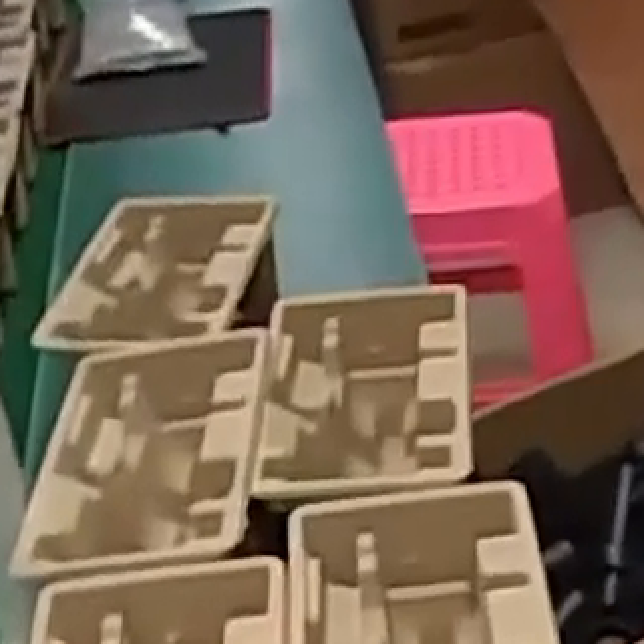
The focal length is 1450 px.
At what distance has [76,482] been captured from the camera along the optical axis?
94.8 cm

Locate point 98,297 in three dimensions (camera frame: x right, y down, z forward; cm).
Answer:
(-17.1, -1.9, 112.7)

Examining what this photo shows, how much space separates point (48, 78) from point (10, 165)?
26.9cm

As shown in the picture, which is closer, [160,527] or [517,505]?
[517,505]

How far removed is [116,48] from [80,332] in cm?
65.3

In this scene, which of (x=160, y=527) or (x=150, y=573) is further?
(x=160, y=527)

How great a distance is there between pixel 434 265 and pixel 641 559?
0.564 metres

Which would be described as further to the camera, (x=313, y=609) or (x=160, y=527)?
(x=160, y=527)

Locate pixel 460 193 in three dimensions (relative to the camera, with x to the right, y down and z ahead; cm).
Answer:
(18.4, -17.1, 193.2)

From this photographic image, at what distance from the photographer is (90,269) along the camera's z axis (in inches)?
45.55

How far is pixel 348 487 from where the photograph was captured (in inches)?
35.17

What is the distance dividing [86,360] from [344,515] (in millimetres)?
266

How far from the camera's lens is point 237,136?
1570 millimetres

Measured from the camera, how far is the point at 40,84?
5.097ft

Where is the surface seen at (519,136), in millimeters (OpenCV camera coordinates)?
(278, -261, 2037)

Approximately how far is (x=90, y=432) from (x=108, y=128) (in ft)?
2.021

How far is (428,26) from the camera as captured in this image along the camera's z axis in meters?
2.455

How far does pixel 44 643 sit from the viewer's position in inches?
32.09

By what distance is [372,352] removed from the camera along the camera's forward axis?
1.076 metres

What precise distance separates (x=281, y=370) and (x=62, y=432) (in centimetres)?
15.7

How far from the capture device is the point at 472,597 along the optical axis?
88.0 centimetres
